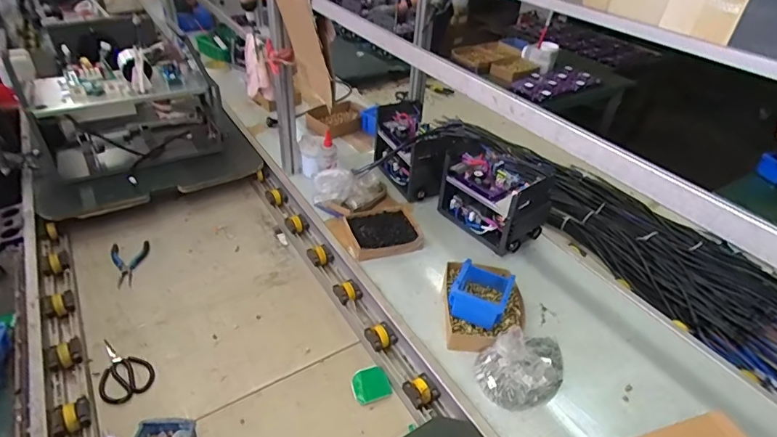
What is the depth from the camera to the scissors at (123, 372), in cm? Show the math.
Edges: (107, 340), (107, 403)
True size across the line of sight: about 12.4 cm
Size in the image = 403 - 340 = 63 px
Focal length: about 450 px
Depth = focal length * true size / size in the image = 450 * 12.4 / 63 = 88.6 cm
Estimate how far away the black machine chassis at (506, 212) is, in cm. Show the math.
Edges: (440, 189), (546, 220)
True size across the line of sight: about 28.5 cm
Size in the image = sqrt((546 - 440)^2 + (220 - 189)^2) = 110 px
Depth = focal length * true size / size in the image = 450 * 28.5 / 110 = 116.6 cm
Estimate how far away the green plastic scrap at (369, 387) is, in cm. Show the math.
Edges: (352, 391), (388, 378)
True size across the line of sight: about 7.7 cm
Size in the image = sqrt((388 - 352)^2 + (391 - 378)^2) = 38 px
Depth = focal length * true size / size in the image = 450 * 7.7 / 38 = 91.2 cm
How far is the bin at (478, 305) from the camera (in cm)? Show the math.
Edges: (489, 270), (468, 323)
True size across the line of sight: about 11.7 cm
Size in the image = sqrt((489 - 468)^2 + (323 - 270)^2) = 57 px
Depth = focal length * true size / size in the image = 450 * 11.7 / 57 = 92.4 cm
